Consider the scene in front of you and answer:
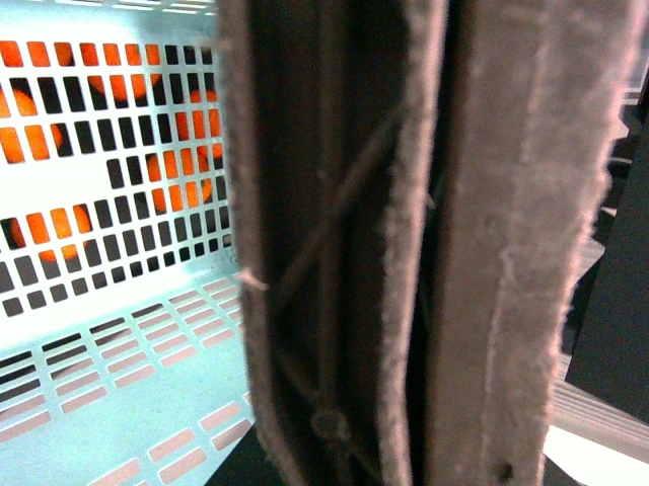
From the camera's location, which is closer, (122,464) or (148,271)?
(122,464)

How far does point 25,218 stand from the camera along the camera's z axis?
0.825 ft

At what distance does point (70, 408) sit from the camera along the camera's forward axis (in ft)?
0.764

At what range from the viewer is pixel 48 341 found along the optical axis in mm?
278

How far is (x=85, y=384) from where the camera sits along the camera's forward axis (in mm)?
250

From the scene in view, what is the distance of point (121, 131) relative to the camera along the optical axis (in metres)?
0.270

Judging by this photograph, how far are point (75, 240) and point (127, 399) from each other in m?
0.115

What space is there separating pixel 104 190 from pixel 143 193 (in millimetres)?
26

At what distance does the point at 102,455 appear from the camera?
0.207 metres

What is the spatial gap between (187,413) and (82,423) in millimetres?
57

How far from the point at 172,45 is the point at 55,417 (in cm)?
24.1

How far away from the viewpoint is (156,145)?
0.289 m

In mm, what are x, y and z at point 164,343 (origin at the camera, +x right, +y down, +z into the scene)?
(-115, 68, 290)

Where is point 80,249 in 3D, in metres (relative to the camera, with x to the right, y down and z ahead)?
(-0.169, 0.001, 0.280)

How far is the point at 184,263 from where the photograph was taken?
33.5 cm

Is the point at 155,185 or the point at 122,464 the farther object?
the point at 155,185
